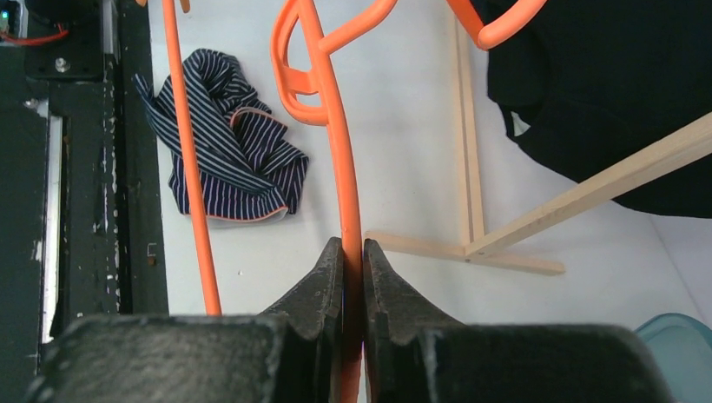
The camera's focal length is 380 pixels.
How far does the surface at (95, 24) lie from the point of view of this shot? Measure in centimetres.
Close to 44.6 cm.

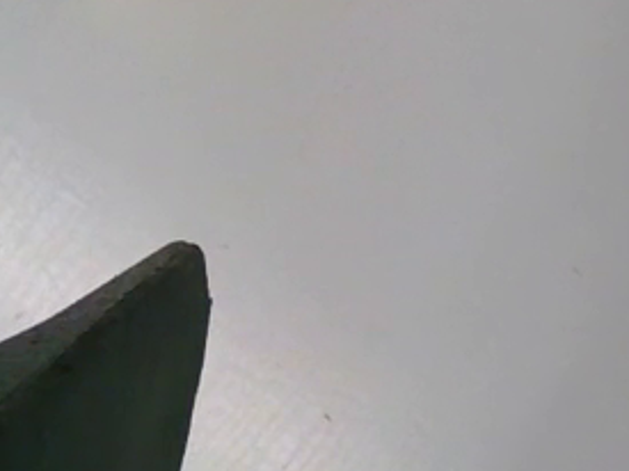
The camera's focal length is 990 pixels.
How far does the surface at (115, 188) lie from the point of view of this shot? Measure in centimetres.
Close to 33.4 cm.

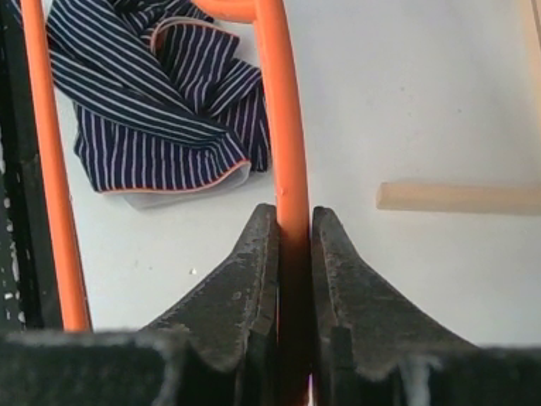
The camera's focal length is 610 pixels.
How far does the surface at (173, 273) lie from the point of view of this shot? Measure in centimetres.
Close to 42.1 cm.

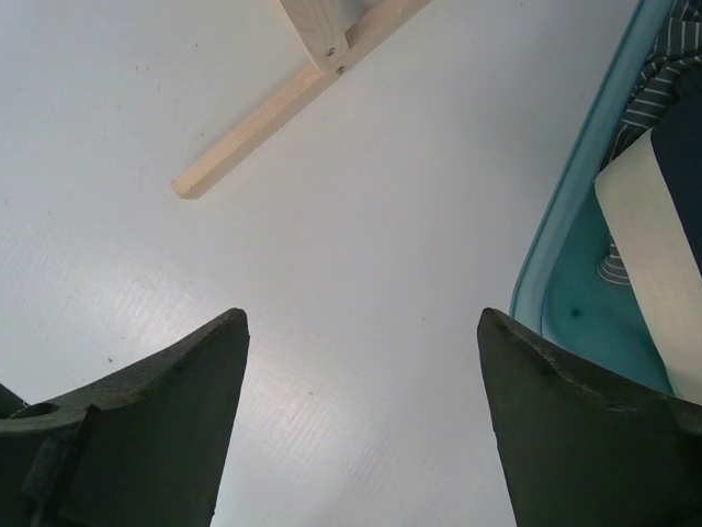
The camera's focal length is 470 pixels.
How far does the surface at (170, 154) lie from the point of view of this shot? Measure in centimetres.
Close to 33.7 cm.

